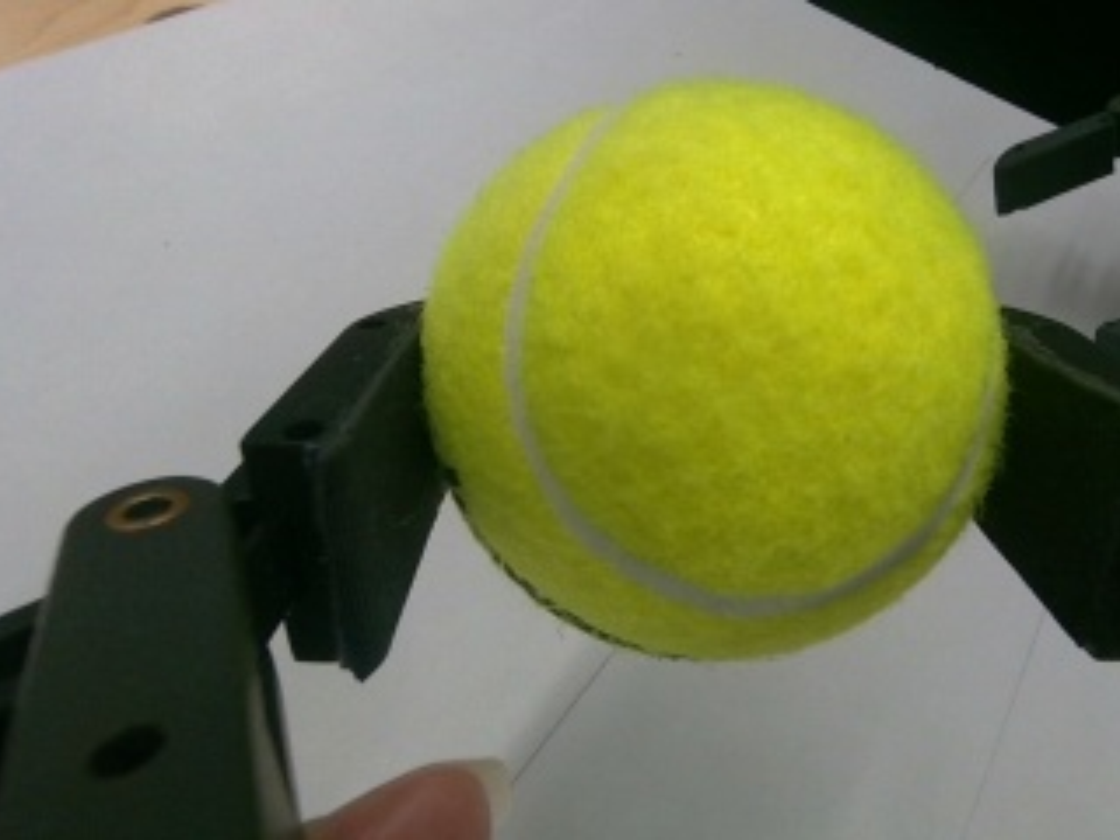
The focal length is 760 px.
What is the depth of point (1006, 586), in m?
0.224
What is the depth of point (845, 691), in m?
0.195
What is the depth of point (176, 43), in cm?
30.2
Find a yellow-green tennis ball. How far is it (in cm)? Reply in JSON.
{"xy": [715, 351], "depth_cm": 7.4}
